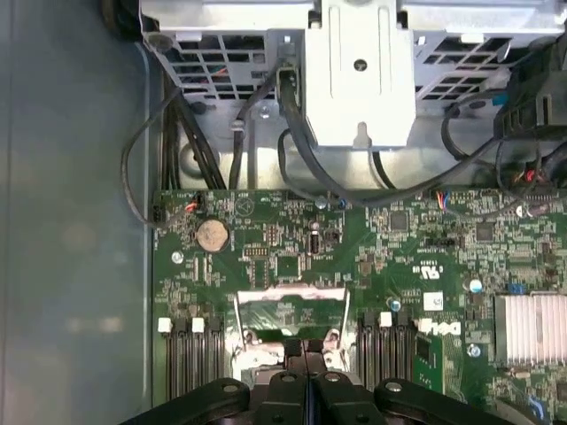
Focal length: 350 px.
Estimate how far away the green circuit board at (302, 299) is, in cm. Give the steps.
Actual size ≈ 22.7 cm
Opposite edges: (153, 293), (496, 307)
Size in the image = √((496 − 153)² + (307 − 293)²) = 343 px
Depth = focal length × actual size ÷ size in the image = 350 × 22.7 ÷ 343 = 23.2 cm
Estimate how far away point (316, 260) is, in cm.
23.2
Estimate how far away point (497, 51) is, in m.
0.175
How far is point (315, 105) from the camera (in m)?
0.152
